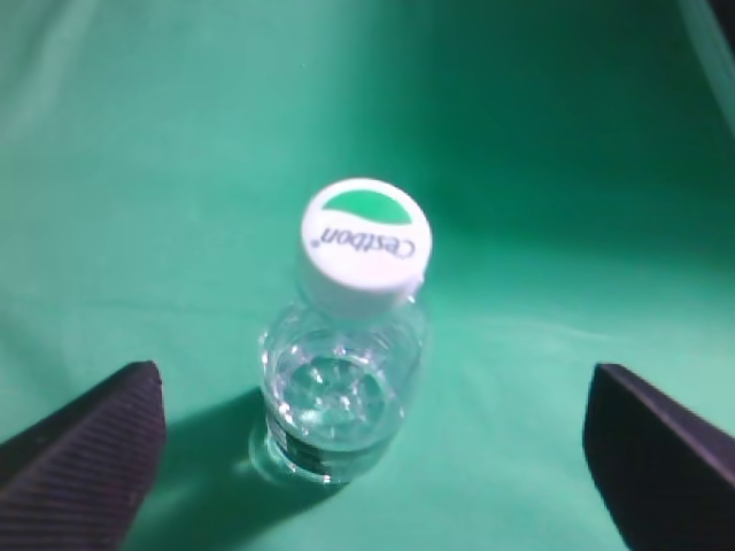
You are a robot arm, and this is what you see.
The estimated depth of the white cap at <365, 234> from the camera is 12.6 centimetres.
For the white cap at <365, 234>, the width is 2.9 centimetres.
